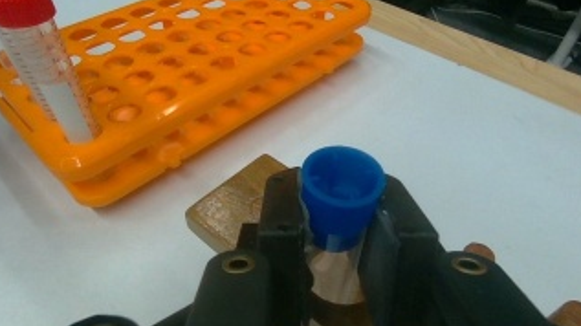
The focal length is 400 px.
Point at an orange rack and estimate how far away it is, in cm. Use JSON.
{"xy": [198, 55], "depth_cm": 25.5}
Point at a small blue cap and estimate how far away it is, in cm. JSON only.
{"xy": [343, 178], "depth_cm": 7.8}
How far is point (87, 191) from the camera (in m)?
0.203
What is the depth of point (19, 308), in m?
0.185
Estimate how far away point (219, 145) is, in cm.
26.0
